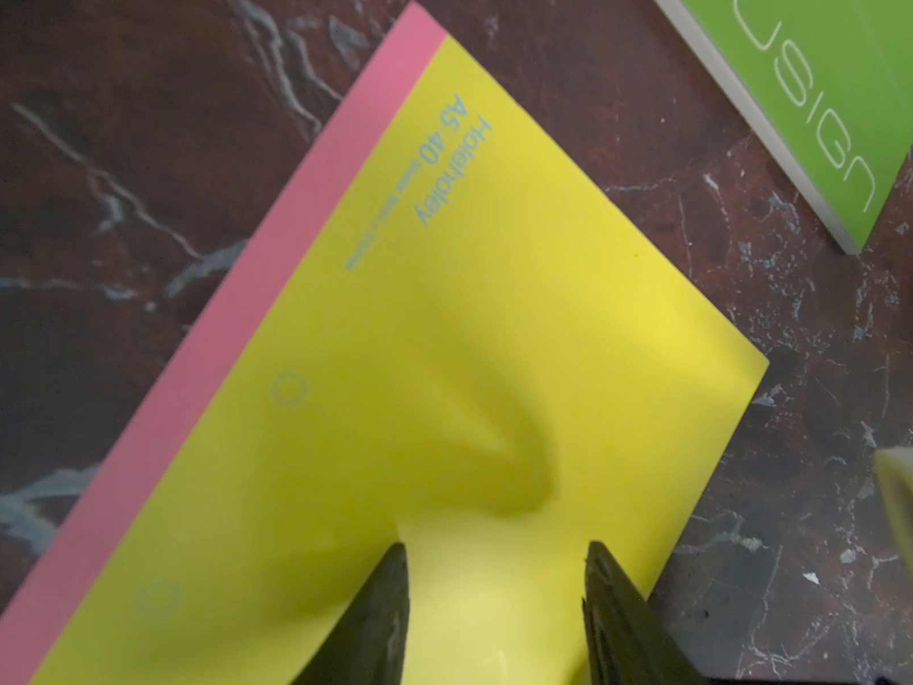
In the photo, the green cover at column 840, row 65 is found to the right of the gripper.
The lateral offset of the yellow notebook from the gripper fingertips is 8 millimeters to the left.
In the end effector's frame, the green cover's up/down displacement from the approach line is 109 millimeters up.
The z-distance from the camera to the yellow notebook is 101 millimeters.
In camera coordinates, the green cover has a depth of 138 millimeters.
